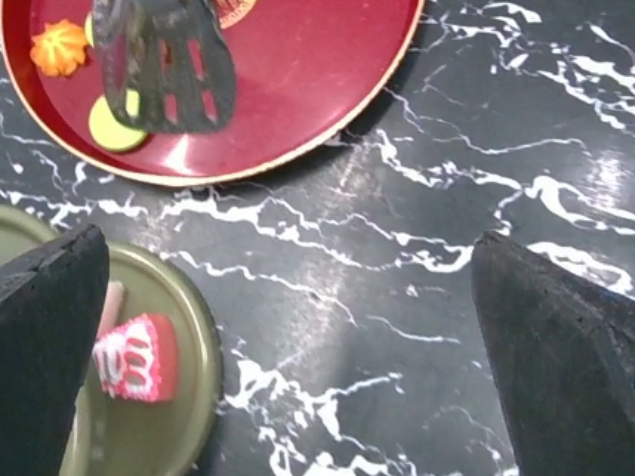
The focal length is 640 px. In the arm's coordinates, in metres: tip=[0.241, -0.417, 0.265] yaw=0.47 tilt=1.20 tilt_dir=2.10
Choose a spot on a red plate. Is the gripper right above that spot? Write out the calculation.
Red plate: at (320, 6)
Spot straight below the gripper: (354, 321)
Gap right in the image: about -0.017 m
Gap up in the image: about 0.211 m
Image right, in the arm's axes = (cos(yaw), sin(yaw)) = (cos(0.47), sin(0.47)) = (0.892, 0.453)
Image up, in the arm's axes = (-sin(yaw), cos(yaw)) = (-0.453, 0.892)
Move = gap right * image right + gap up * image up = -0.017 * (0.892, 0.453) + 0.211 * (-0.453, 0.892) = (-0.111, 0.181) m
New position = tip + move = (0.241, -0.417) + (-0.111, 0.181) = (0.130, -0.236) m
Length of the move = sqrt((-0.111)^2 + 0.181^2) = 0.212 m
Lined up (within 0.02 m)? 0.212 >= 0.02, so no
